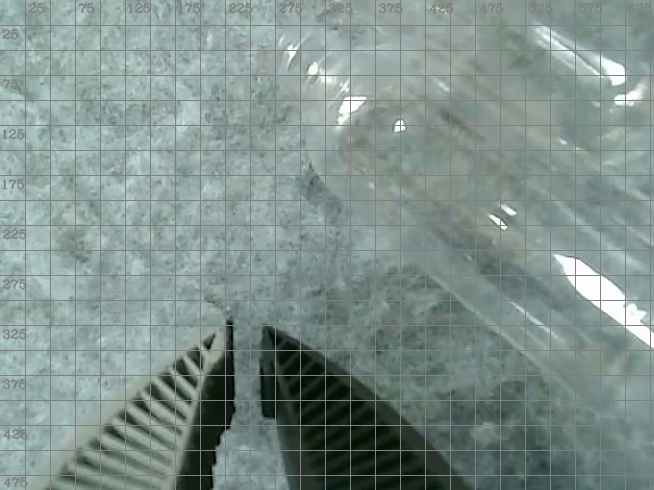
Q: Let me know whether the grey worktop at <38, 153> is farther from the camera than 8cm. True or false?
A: true
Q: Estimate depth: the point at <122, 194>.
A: 15.8cm
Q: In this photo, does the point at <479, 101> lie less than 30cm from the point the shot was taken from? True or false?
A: true
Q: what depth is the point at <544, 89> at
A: 15.7cm
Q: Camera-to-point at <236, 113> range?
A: 16.1cm
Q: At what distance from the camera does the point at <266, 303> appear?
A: 14.7cm
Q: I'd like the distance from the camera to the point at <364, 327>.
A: 14.4cm
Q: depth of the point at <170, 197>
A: 15.7cm
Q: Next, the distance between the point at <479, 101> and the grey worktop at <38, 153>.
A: 12.1cm
